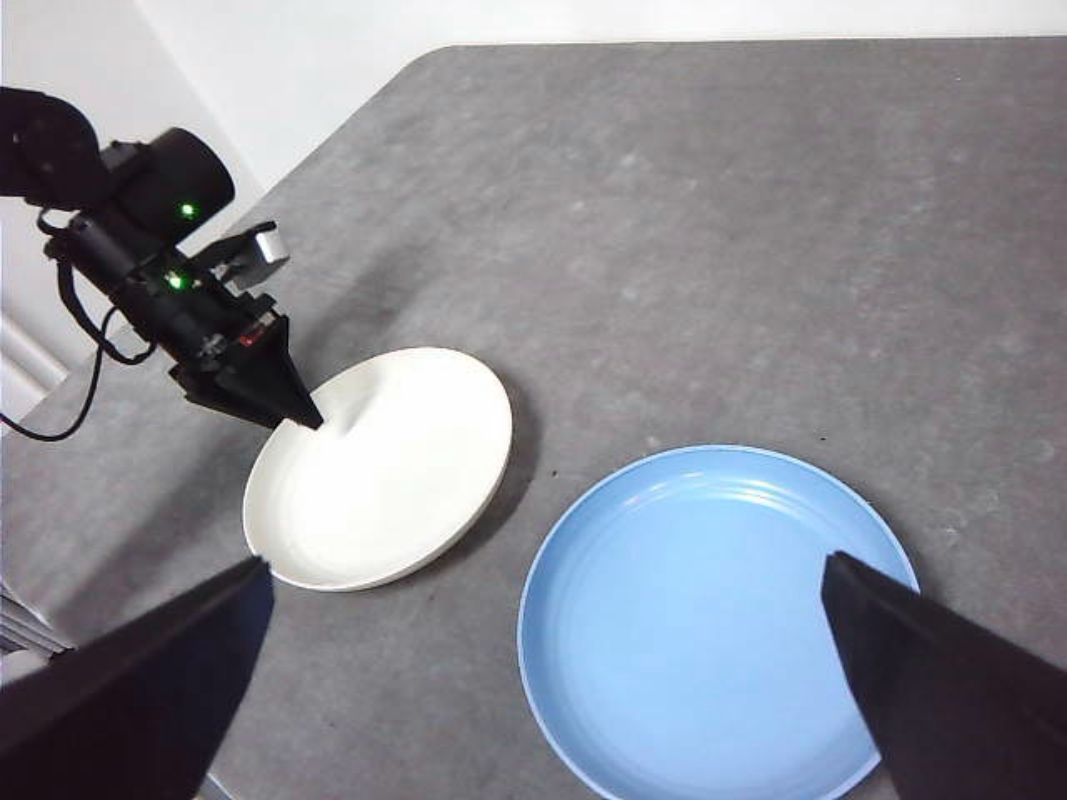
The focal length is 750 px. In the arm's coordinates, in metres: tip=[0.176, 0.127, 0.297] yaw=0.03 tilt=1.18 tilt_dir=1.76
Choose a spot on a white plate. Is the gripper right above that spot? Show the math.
White plate: at (384, 467)
Where the gripper would land: below the image
Gap right in the image ≈ -0.219 m
Gap up in the image ≈ 0.279 m
Image right, in the arm's axes = (cos(yaw), sin(yaw)) = (cos(0.03), sin(0.03)) = (1.000, 0.030)
Image up, in the arm's axes = (-sin(yaw), cos(yaw)) = (-0.030, 1.000)
Move = gap right × image right + gap up × image up = -0.219 × (1.000, 0.030) + 0.279 × (-0.030, 1.000) = (-0.227, 0.272) m
Goal = tip + move = (0.176, 0.127) + (-0.227, 0.272) = (-0.051, 0.399) m
Length of the move = √((-0.227)² + 0.272²) = 0.354 m
Lined up (within 0.02 m)? 0.354 ≥ 0.02, so no
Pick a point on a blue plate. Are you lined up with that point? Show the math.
Blue plate: at (701, 617)
Where the gripper would land: below the image
Gap right in the image ≈ -0.012 m
Gap up in the image ≈ 0.131 m
Image right, in the arm's axes = (cos(yaw), sin(yaw)) = (cos(0.03), sin(0.03)) = (1.000, 0.030)
Image up, in the arm's axes = (-sin(yaw), cos(yaw)) = (-0.030, 1.000)
Move = gap right × image right + gap up × image up = -0.012 × (1.000, 0.030) + 0.131 × (-0.030, 1.000) = (-0.016, 0.131) m
Goal = tip + move = (0.176, 0.127) + (-0.016, 0.131) = (0.160, 0.258) m
Length of the move = √((-0.016)² + 0.131²) = 0.132 m
Lined up (within 0.02 m)? 0.132 ≥ 0.02, so no
